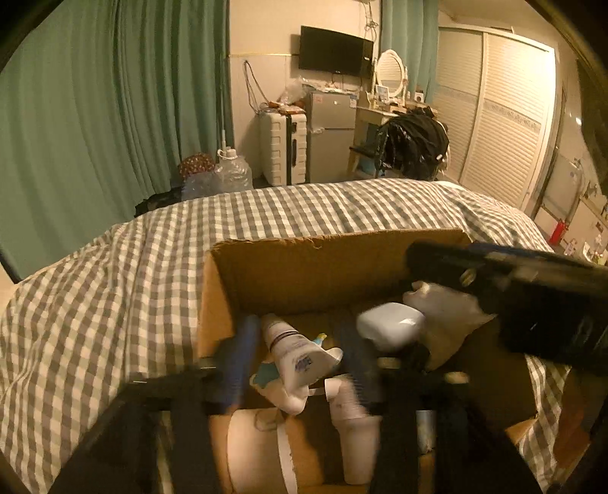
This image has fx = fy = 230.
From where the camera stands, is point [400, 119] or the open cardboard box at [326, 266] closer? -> Depth-wise, of point [400, 119] and the open cardboard box at [326, 266], the nearer is the open cardboard box at [326, 266].
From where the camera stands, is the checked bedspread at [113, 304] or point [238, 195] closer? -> Depth-wise, of the checked bedspread at [113, 304] and point [238, 195], the nearer is the checked bedspread at [113, 304].
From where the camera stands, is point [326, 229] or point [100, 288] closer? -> Depth-wise, of point [326, 229] and point [100, 288], the nearer is point [100, 288].
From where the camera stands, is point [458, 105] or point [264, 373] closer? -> Depth-wise, of point [458, 105] and point [264, 373], the nearer is point [264, 373].
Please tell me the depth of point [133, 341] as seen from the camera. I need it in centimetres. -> Point [133, 341] appears at a camera distance of 17.1 cm.
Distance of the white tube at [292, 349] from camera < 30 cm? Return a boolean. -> True
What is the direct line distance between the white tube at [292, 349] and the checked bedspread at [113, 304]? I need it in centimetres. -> The distance from the white tube at [292, 349] to the checked bedspread at [113, 304] is 18.8 cm.
